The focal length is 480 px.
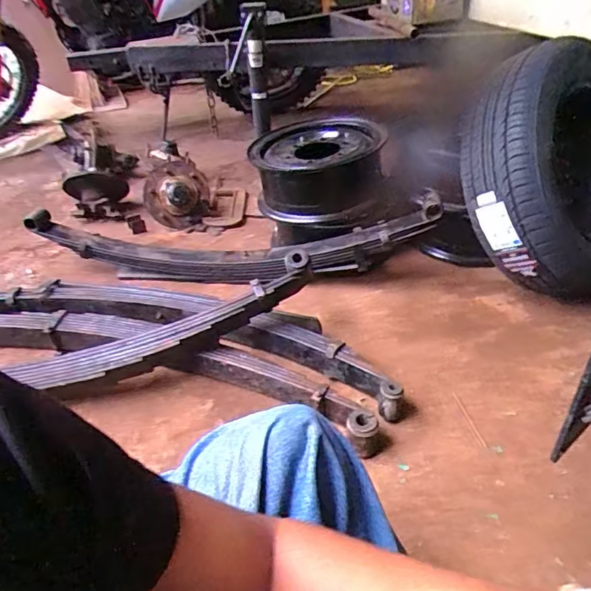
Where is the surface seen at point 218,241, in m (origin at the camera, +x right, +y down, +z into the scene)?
(-0.276, -0.194, 1.723)

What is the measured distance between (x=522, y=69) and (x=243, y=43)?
2.819 ft

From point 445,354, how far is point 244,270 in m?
0.609

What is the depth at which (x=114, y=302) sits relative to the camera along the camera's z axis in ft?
4.219

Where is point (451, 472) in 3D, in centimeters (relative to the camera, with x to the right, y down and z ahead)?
(30.5, 34.5, 94.2)

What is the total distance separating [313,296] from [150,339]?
0.494 m

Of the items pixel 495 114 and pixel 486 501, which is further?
pixel 495 114

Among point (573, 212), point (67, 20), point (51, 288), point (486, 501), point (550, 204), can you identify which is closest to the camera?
point (486, 501)

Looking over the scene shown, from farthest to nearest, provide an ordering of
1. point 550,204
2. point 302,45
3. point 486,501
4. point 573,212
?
1. point 302,45
2. point 573,212
3. point 550,204
4. point 486,501

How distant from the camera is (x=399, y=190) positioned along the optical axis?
1.352 metres

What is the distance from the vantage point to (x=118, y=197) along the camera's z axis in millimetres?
1795

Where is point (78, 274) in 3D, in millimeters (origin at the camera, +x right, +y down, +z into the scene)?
(-694, -67, 1540)

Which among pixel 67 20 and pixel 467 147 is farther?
pixel 67 20

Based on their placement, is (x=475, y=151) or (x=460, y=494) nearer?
(x=460, y=494)

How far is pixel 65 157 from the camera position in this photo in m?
2.149

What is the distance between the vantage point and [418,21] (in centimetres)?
178.3

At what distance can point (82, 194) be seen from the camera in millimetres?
1811

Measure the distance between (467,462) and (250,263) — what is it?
778 millimetres

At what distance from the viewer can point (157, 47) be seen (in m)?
1.606

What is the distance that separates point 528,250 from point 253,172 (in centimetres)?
121.2

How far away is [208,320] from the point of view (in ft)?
3.547

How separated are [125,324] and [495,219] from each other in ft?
3.079

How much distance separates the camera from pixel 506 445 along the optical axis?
0.988 meters
